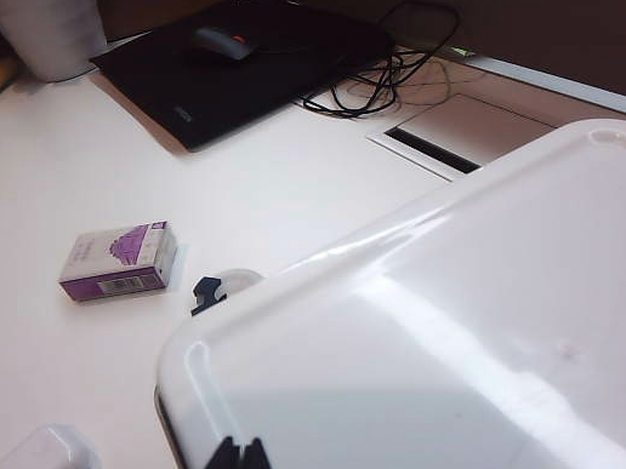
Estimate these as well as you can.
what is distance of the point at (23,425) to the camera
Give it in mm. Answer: About 337 mm
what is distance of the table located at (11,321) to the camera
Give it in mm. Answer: About 417 mm
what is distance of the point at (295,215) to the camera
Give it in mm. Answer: About 453 mm
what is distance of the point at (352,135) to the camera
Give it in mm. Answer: About 535 mm
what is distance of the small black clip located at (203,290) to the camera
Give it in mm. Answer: About 375 mm
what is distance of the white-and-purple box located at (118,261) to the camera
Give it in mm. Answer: About 404 mm
